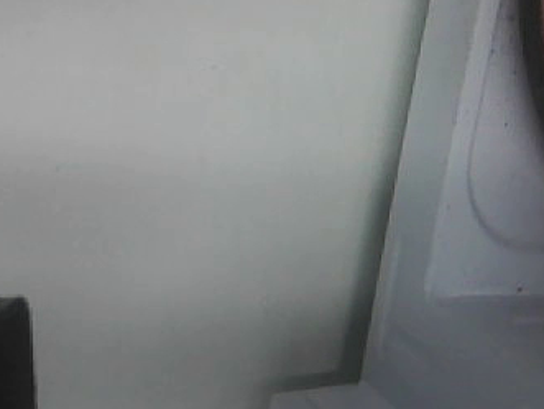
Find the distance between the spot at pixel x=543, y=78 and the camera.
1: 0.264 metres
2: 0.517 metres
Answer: 1
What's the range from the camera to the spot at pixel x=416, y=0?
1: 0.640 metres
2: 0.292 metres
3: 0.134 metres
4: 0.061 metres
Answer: 2
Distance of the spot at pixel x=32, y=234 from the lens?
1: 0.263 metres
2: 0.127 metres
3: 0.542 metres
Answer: 1
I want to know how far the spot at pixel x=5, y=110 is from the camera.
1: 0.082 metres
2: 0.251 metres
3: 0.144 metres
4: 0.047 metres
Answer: 2
